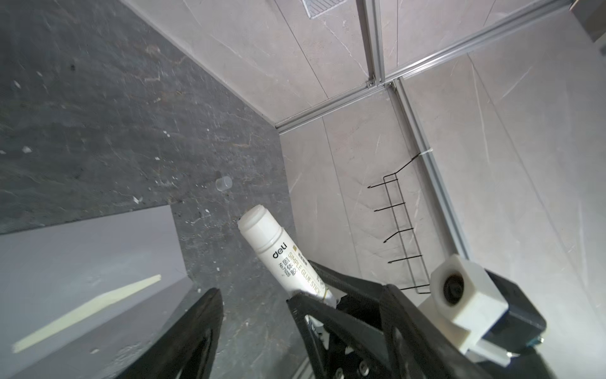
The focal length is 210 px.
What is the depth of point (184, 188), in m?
0.380
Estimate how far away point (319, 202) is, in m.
0.795
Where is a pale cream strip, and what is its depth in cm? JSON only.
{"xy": [106, 299], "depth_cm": 24.4}
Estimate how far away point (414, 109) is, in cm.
69.8
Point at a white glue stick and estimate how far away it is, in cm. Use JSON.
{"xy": [272, 243], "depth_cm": 14.0}
